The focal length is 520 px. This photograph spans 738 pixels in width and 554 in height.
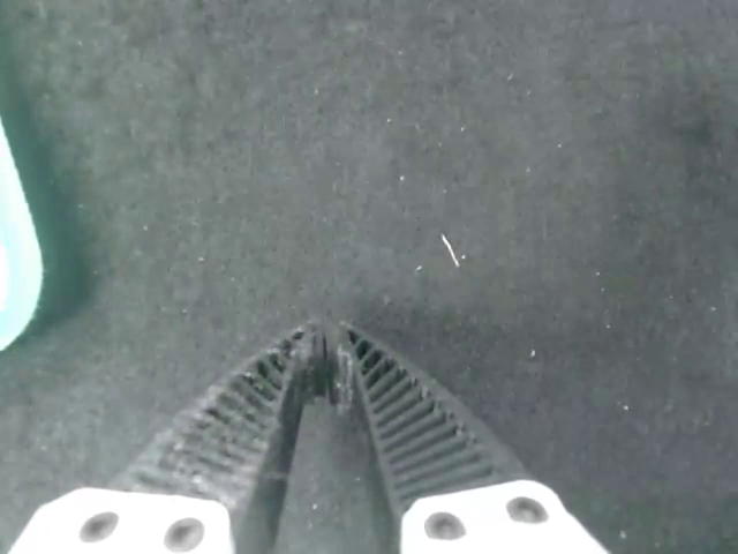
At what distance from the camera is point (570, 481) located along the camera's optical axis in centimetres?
13.6

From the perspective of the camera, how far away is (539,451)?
0.137m

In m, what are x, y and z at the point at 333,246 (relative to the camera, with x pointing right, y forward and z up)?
(-0.008, 0.142, 0.006)

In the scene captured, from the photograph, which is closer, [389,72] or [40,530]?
[40,530]

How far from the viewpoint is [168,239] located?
0.466ft

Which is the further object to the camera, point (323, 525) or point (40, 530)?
point (323, 525)

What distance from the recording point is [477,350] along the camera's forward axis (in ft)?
0.457

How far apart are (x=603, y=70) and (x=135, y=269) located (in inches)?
5.50

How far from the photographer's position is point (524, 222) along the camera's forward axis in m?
0.142

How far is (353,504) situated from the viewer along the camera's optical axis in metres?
0.134

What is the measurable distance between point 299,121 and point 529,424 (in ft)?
0.334

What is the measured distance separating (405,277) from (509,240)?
0.030m

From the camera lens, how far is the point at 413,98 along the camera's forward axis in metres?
0.146

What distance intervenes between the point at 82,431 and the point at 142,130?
81 mm

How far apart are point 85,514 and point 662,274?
0.141 metres

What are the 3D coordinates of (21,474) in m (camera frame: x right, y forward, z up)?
(-0.088, 0.134, -0.053)

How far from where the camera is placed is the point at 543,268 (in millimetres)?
142

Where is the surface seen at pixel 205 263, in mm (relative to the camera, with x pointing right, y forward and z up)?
(-42, 141, 1)

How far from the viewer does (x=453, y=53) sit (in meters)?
0.147

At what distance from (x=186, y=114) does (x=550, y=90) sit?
101mm
